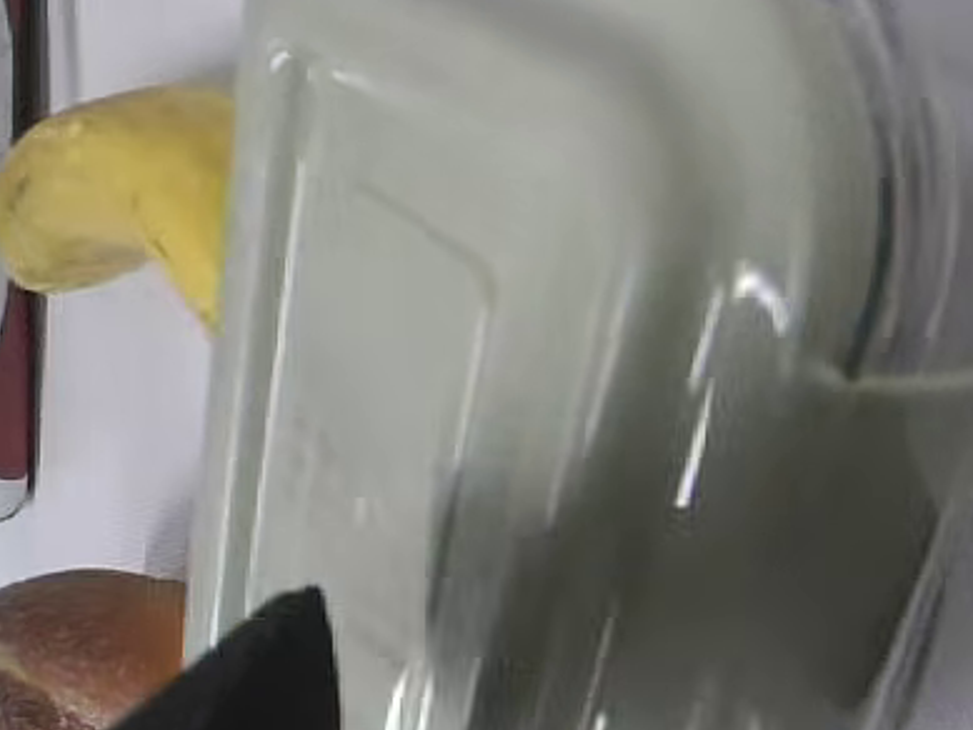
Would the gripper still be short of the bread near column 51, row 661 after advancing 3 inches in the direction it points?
yes
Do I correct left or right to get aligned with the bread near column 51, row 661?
left
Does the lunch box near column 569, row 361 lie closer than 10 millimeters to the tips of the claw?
no
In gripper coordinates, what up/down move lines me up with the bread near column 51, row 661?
3.5 inches down
